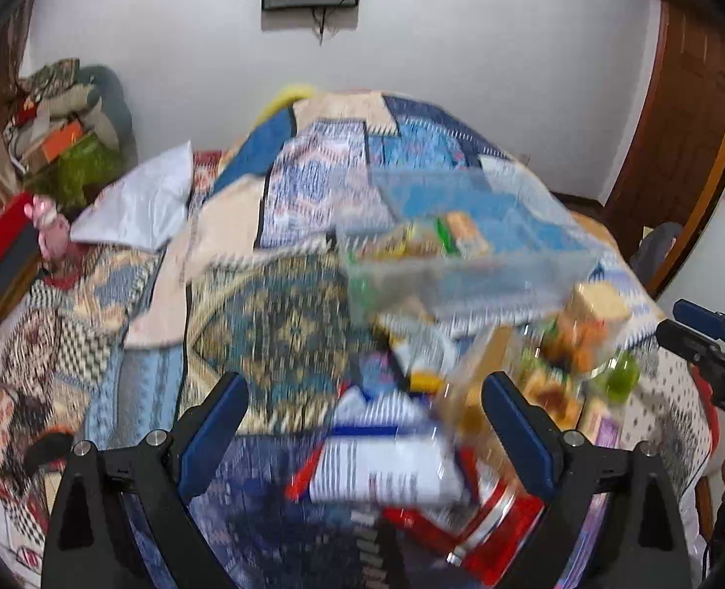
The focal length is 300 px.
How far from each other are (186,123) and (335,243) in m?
1.404

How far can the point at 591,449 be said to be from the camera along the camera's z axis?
54 mm

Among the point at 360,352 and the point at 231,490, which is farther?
the point at 360,352

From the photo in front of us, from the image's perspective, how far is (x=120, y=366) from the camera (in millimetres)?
236

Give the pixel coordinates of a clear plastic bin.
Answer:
[463,247]

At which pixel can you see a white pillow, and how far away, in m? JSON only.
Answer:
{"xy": [139, 208], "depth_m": 0.631}

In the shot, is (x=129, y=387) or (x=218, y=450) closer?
(x=218, y=450)

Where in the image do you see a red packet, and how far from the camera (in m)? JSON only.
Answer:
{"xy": [503, 518], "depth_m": 0.128}

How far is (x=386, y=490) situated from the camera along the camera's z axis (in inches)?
5.32

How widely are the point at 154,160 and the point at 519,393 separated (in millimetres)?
1020

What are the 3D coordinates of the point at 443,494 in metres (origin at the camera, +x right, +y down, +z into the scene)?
(0.041, 0.102, 0.126)

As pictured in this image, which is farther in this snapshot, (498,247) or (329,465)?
(498,247)

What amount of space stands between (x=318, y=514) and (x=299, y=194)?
1.303ft

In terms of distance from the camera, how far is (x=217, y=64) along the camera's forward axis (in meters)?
0.954

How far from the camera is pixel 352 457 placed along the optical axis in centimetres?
15.0

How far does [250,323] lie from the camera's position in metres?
0.260

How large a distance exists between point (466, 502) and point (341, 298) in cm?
19.8

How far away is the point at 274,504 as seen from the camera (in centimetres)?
16.2

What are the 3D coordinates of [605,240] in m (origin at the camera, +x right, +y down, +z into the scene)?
(0.430, -0.095, 0.403)

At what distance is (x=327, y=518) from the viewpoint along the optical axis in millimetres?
154
